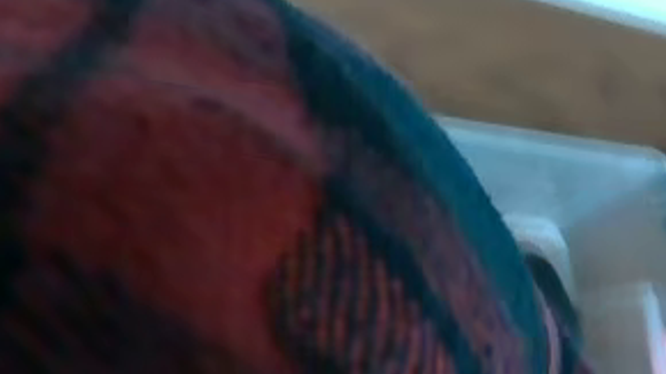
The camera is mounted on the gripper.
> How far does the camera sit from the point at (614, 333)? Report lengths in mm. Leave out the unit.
545
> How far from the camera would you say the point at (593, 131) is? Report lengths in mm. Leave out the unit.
706
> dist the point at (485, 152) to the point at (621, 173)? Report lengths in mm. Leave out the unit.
115
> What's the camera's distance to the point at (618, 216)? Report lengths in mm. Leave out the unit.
565
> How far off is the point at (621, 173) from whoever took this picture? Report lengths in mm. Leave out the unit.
532
